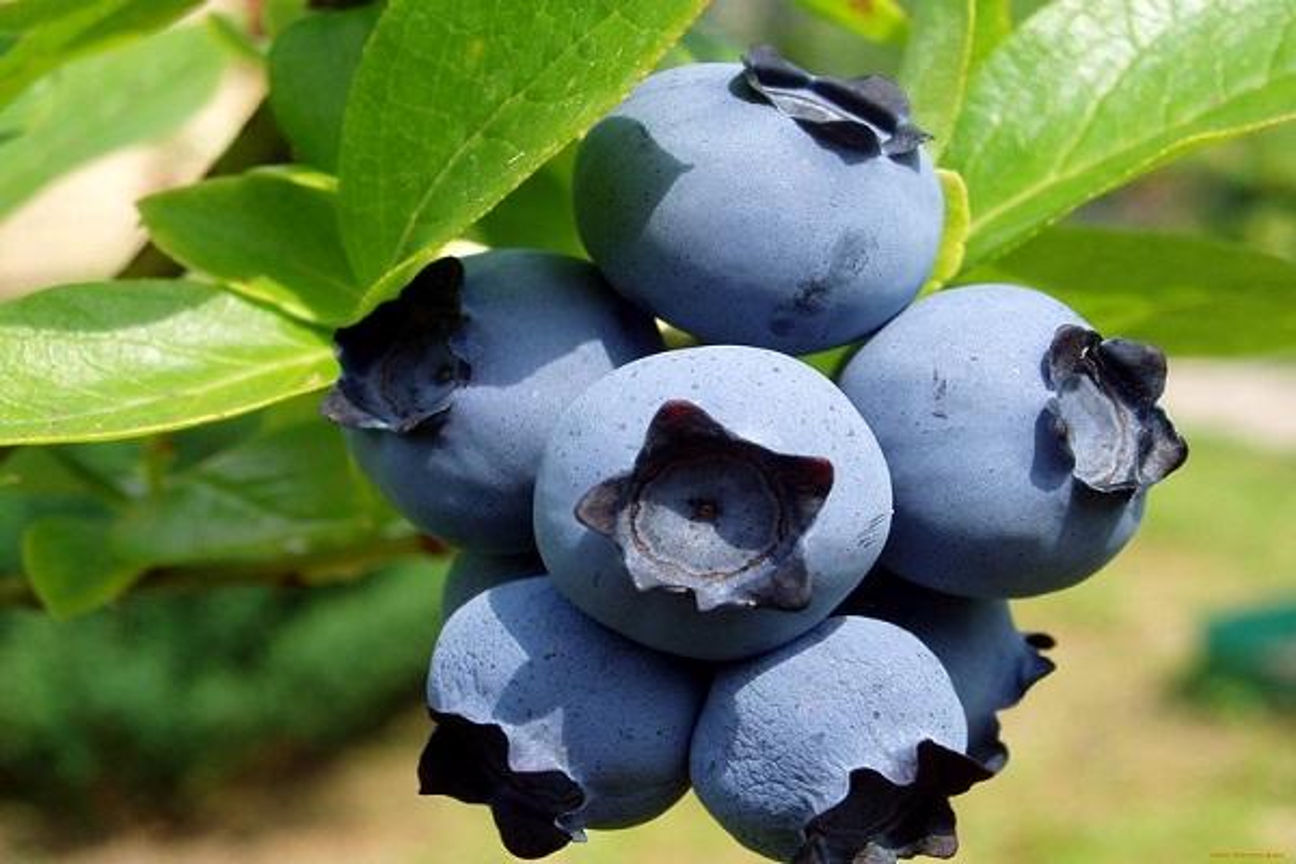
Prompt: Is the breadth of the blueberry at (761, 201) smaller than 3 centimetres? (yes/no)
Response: yes

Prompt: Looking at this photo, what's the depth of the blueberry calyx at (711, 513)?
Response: The blueberry calyx at (711, 513) sits about 11.6 centimetres away.

